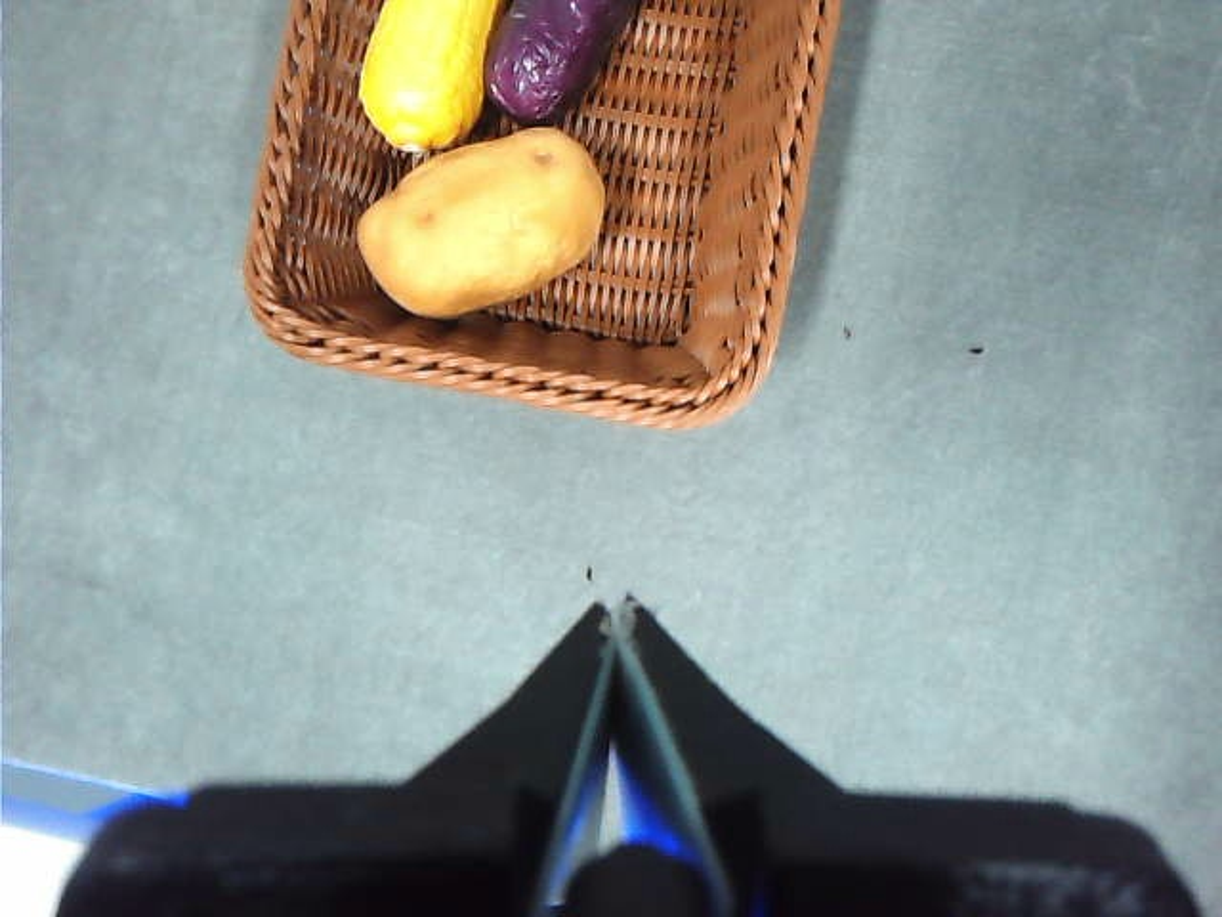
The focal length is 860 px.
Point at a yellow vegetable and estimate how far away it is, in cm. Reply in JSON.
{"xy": [493, 218], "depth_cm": 30.5}
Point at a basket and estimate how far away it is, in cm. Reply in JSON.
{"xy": [697, 123], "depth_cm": 36.1}
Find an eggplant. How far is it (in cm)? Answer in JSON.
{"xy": [548, 52], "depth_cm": 32.2}
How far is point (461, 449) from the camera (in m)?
0.373
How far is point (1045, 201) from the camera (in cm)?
36.4
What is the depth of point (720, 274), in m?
0.334
